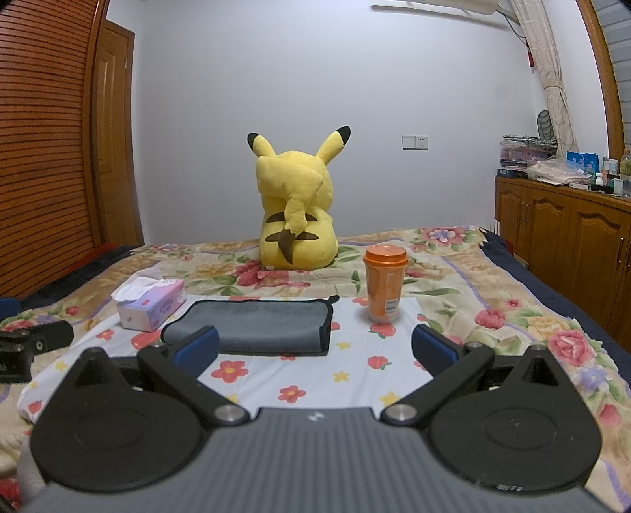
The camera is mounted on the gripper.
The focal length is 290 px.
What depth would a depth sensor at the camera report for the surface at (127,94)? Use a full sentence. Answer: Along the camera's viewing axis, the surface at (127,94) is 158.4 cm out.
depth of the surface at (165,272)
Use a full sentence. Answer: The camera sees the surface at (165,272) at a depth of 89.3 cm.
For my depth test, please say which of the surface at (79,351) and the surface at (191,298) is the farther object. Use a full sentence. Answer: Between the surface at (79,351) and the surface at (191,298), the object deeper in the scene is the surface at (191,298).
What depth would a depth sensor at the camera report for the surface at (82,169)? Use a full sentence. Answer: The surface at (82,169) has a depth from the camera of 81.6 cm.
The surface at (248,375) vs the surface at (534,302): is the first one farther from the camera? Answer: no
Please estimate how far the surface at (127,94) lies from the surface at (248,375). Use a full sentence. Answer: The actual distance between the surface at (127,94) and the surface at (248,375) is close to 226.6 cm.
